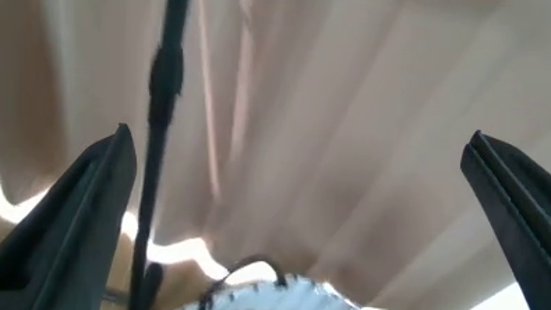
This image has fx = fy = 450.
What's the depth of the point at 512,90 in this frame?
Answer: 666 mm.
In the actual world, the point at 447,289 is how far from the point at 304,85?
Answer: 662 mm.
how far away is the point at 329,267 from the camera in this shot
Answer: 1130 mm.
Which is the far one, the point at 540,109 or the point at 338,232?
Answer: The point at 338,232.
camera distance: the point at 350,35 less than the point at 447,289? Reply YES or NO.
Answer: YES.
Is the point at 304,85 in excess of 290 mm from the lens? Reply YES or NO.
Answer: YES.
